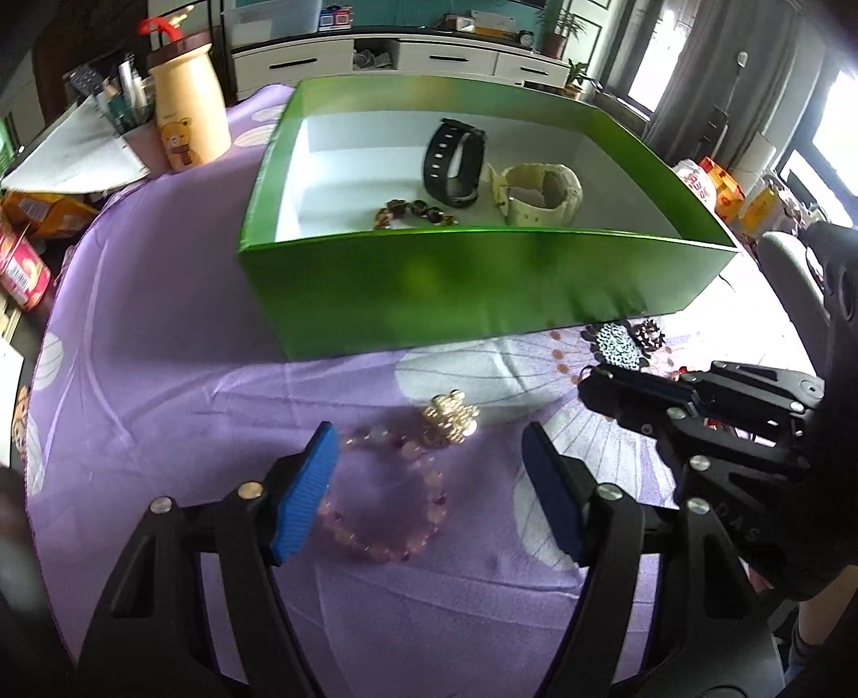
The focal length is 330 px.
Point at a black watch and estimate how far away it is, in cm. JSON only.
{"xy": [460, 190], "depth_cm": 22.4}
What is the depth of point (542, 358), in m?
0.17
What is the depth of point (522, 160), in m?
0.27
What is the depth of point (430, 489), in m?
0.12
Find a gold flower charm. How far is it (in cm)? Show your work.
Pixel: (451, 420)
Edge pixels: (424, 419), (476, 416)
Size in the image = √((476 − 424)² + (419 − 416)²) = 52 px
Physical size ≈ 2.2 cm
Distance = focal length × physical size / size in the image = 330 × 2.2 / 52 = 14.0 cm
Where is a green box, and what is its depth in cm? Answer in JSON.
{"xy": [349, 139], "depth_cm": 23.9}
